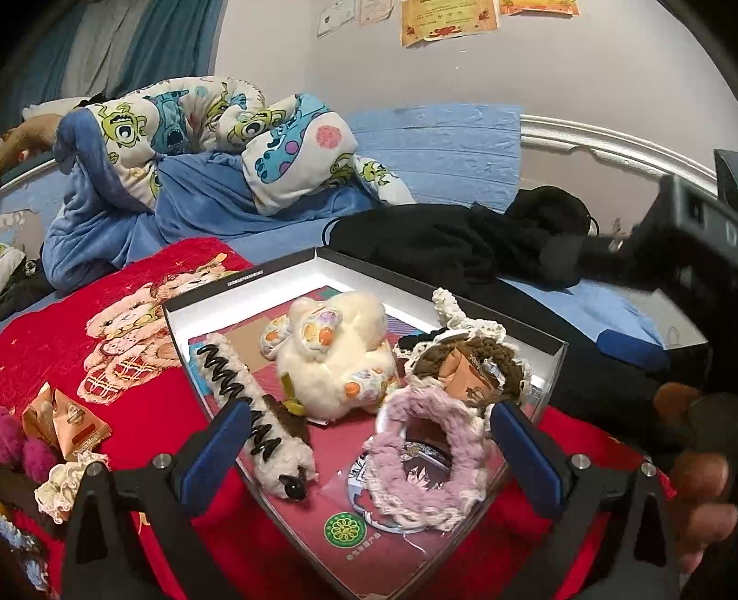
range delta the surface at (177, 277) minus the surface at (178, 425) - 24.7 centimeters
the surface at (315, 204) depth (from camera) - 83.6 centimeters
depth of the surface at (401, 249) - 34.8 centimeters
the surface at (405, 120) z-depth - 82.1 centimeters
